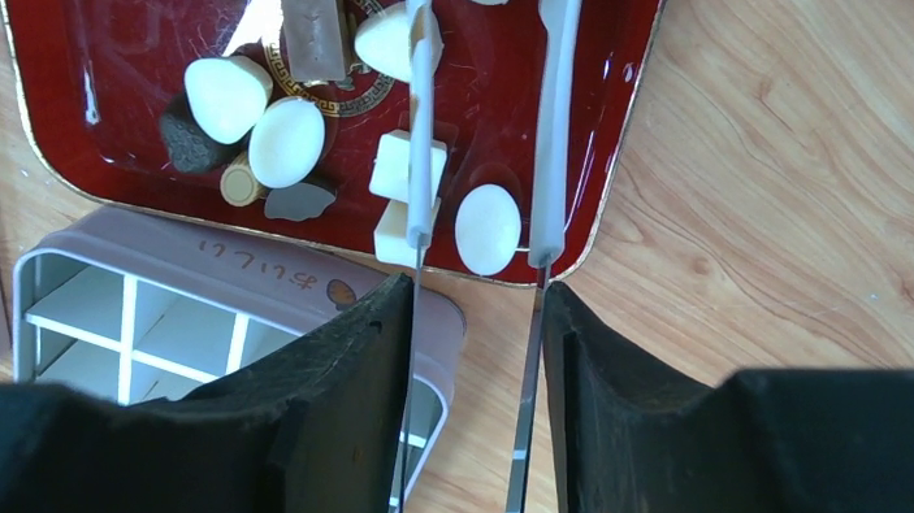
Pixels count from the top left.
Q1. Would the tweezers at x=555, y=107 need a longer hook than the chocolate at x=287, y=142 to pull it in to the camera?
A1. no

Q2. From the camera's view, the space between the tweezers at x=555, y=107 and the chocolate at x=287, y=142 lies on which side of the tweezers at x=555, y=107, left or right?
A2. left

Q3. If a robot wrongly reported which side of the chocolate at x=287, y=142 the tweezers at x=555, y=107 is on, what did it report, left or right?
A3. left

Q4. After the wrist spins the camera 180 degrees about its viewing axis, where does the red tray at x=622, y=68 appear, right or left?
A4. left

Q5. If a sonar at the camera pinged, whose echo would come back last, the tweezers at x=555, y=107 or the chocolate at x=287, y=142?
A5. the chocolate

